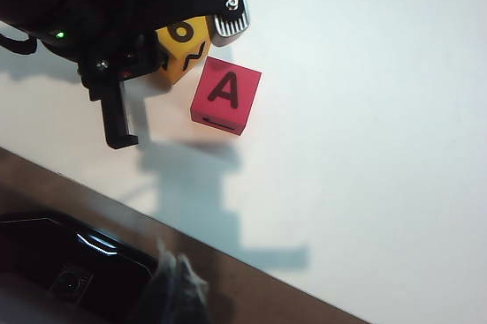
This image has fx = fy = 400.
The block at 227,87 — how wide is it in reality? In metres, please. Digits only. 0.048
